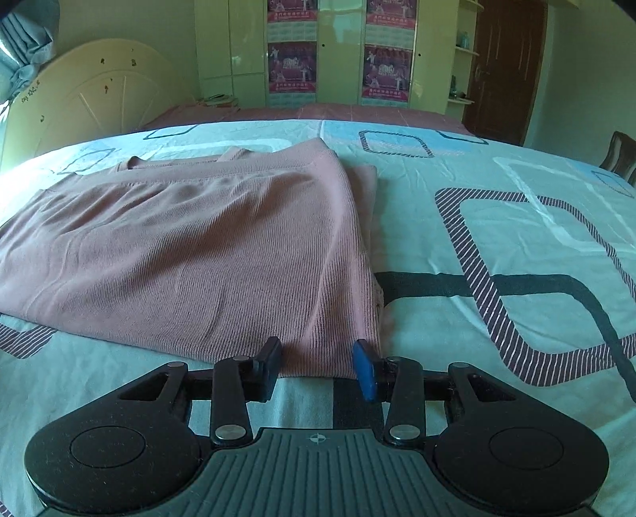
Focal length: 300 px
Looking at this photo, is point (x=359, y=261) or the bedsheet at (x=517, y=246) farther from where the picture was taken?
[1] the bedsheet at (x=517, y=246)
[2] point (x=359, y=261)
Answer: 1
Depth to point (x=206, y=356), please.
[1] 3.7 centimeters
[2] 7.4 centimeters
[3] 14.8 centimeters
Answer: 3
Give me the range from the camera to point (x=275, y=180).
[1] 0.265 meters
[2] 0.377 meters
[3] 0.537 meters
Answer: 1
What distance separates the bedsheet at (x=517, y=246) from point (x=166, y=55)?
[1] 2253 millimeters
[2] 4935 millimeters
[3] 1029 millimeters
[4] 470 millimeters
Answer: 1
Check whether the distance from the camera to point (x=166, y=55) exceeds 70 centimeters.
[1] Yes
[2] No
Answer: 1
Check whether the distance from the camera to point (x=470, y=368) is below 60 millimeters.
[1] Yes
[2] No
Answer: 2
